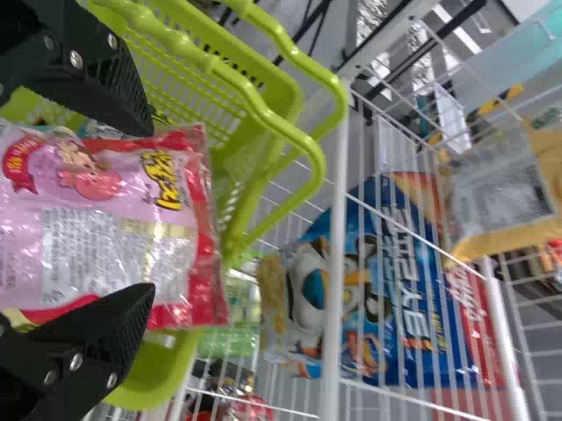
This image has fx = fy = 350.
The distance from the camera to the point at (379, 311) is 40.4 cm.
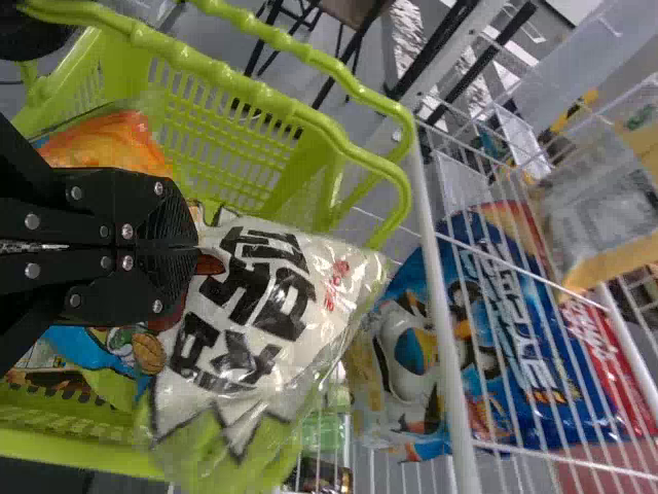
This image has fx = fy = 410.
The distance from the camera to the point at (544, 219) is 43.7 cm.
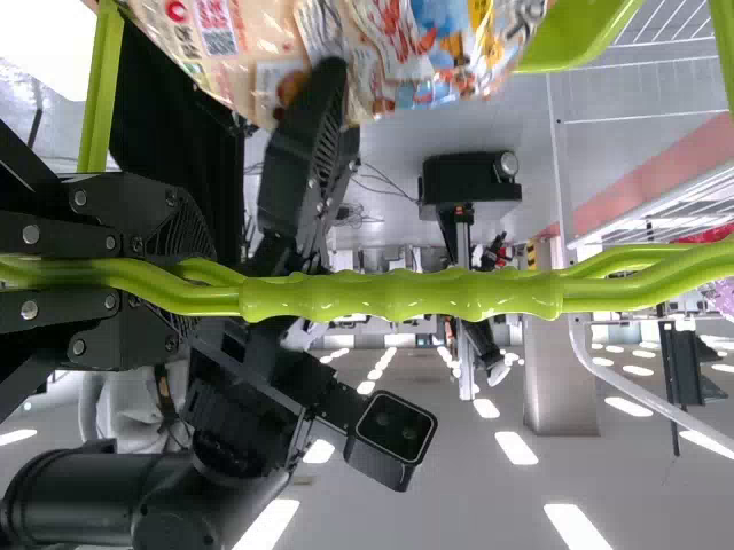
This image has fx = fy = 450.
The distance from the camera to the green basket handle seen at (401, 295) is 13.9 cm.
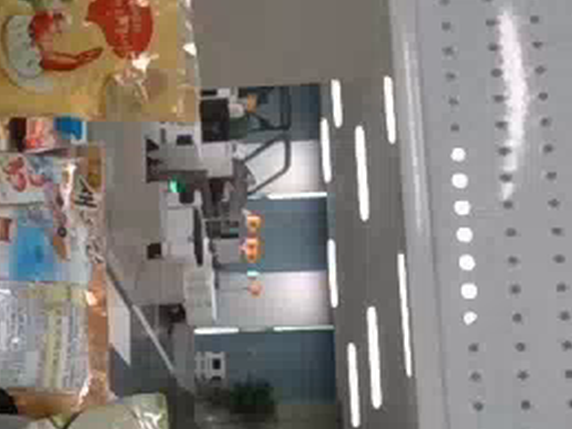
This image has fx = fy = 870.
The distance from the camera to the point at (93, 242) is 49.3 cm.
